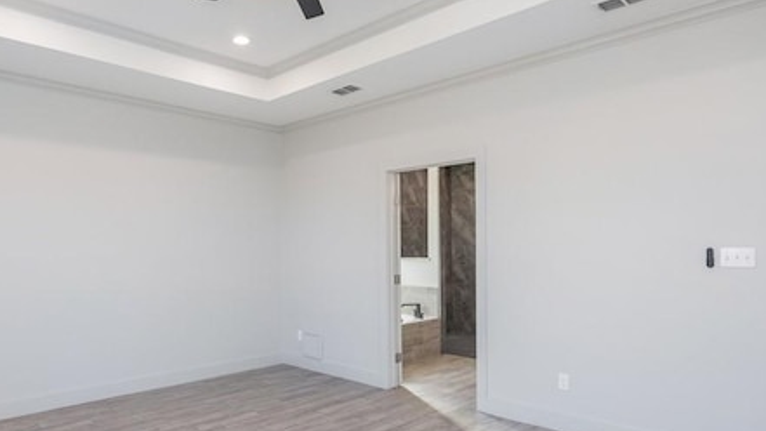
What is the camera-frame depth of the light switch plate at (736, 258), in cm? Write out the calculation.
Edges: (718, 258), (755, 258)
Actual size parallel to the image plane ≈ 22.2 cm
Size in pixels = 755 − 718 = 37 px
Focal length ≈ 520 px
Depth = focal length × actual size / size in pixels = 520 × 22.2 / 37 = 312.0 cm
